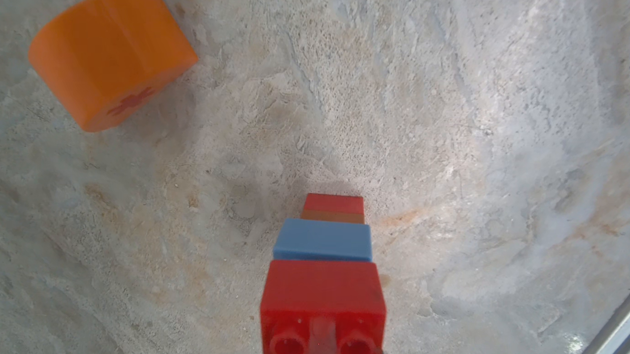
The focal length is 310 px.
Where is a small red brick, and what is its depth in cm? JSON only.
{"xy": [334, 202], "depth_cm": 15.7}
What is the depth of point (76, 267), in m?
0.202
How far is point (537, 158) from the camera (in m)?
0.148
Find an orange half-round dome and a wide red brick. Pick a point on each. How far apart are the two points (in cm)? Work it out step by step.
Orange half-round dome: pixel (111, 54), depth ≈ 11.6 cm
Wide red brick: pixel (321, 309), depth ≈ 7.6 cm
Offset in the image plane ≈ 11.1 cm
Depth offset = 11.6 - 7.6 = 4.0 cm
Distance = √(offset in the image plane² + depth offset²) = √(11.1² + 4.0²) = 11.8 cm
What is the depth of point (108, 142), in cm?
16.3
